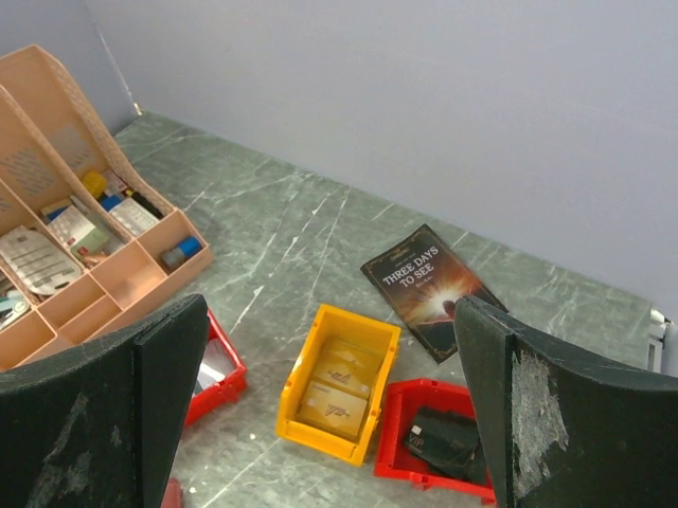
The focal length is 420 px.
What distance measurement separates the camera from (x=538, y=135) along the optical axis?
0.563 m

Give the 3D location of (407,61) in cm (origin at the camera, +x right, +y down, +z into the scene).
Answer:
(8.3, -26.1, 57.3)

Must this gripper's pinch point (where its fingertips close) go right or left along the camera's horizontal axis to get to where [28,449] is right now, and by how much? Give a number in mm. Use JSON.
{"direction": "left", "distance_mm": 46}

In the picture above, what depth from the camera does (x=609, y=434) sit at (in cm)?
6.2

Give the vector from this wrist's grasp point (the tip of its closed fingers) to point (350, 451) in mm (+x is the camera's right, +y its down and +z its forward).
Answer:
(7, 235, 371)

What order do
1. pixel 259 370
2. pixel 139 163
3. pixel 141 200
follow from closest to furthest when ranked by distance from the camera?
pixel 259 370 < pixel 141 200 < pixel 139 163

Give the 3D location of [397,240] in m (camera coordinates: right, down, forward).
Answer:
(0.092, -0.019, 0.761)

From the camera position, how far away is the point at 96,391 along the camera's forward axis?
82 mm

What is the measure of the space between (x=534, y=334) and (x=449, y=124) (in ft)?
1.869

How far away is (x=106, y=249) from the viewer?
27.59 inches

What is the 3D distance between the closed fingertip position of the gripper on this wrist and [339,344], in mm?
490

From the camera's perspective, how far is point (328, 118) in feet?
2.376

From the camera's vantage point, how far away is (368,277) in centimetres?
71.3

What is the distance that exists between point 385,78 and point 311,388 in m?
0.462

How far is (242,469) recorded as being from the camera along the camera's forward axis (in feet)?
1.784

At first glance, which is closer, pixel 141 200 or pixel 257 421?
pixel 257 421

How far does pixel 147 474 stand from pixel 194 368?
0.037 m

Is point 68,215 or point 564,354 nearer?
point 564,354

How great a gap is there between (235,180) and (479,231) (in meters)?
0.485

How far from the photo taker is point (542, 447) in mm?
84

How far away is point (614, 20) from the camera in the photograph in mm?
423

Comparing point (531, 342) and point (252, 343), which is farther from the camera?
point (252, 343)

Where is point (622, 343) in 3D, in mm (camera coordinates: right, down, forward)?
(436, 147, 653)

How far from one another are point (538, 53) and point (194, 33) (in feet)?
1.846

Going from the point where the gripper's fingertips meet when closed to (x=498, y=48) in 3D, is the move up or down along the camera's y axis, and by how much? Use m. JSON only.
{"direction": "up", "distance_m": 0.263}

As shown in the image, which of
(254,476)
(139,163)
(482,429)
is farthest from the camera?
(139,163)

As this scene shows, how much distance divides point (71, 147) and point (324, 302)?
1.748ft
